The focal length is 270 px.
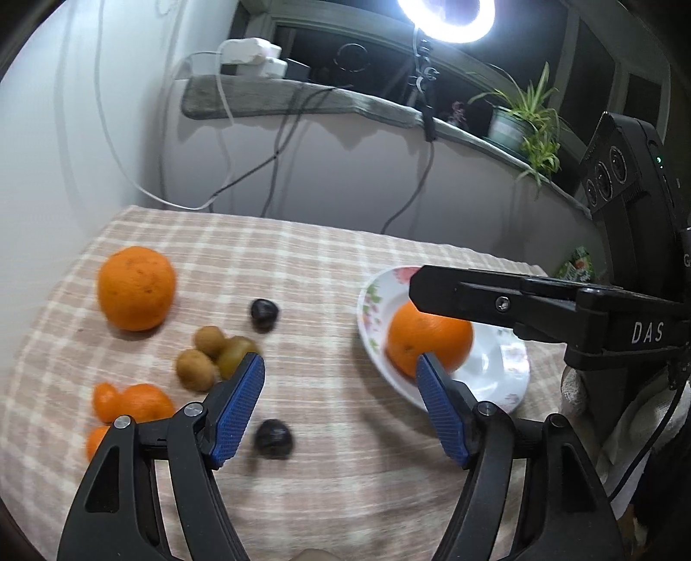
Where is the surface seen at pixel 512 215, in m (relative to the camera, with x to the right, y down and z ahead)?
(0.441, -0.183, 0.558)

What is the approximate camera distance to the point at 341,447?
150mm

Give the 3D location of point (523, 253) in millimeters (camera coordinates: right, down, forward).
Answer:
(544, -97, 651)

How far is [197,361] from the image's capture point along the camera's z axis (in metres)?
0.150

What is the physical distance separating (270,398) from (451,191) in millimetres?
527

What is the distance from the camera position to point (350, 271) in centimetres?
29.8

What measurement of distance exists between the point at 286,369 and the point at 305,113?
1.331 feet

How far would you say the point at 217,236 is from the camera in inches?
11.35

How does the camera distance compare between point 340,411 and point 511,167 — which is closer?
point 340,411

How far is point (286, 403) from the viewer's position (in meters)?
0.166

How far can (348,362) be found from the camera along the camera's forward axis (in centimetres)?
20.6

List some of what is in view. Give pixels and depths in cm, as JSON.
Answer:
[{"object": "potted plant", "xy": [526, 129], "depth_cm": 42.7}, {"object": "orange", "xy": [427, 340], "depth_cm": 16.2}, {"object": "plate", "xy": [510, 388], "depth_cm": 18.2}, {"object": "dark fruit", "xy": [271, 437], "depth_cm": 13.0}]

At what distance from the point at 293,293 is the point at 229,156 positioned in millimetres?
331

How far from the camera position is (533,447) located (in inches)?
2.13

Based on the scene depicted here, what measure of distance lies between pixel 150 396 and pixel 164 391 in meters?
0.035

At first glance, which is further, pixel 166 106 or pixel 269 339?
pixel 166 106

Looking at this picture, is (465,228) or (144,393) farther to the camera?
(465,228)

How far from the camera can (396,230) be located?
0.564 meters
